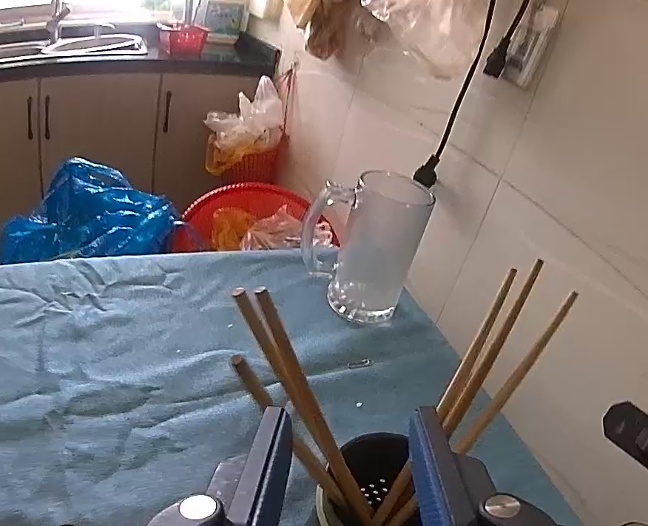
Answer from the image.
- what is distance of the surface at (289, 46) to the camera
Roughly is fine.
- 119 cm
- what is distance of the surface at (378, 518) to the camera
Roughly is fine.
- 24 cm
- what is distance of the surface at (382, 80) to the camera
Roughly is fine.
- 80 cm
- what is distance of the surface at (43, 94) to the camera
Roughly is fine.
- 104 cm
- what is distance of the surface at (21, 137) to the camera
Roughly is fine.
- 107 cm
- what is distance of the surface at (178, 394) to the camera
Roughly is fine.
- 35 cm
